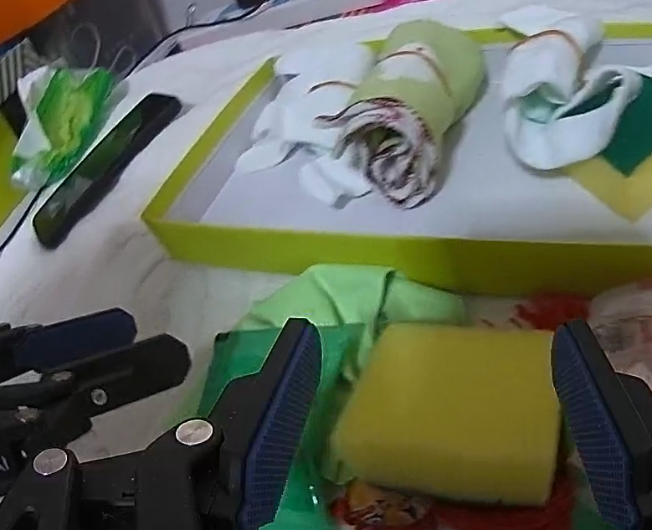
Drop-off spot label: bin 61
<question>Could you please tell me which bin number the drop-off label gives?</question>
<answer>Bin 61</answer>
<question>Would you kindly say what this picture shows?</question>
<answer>It shows a gripper's jaws on either side of a yellow sponge-like block, with a lime-edged box of rolled cloths behind it.</answer>
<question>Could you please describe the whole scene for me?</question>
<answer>A gripper with dark, ridged finger pads is positioned around a yellow sponge-like block that rests on green and red materials. Behind it, a shallow white box with lime-green edges holds rolled cloths tied with bands. A black handheld device and a crumpled green-and-white item lie on the pale fabric to the left.</answer>
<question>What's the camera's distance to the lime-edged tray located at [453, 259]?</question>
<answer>172 mm from the camera.</answer>
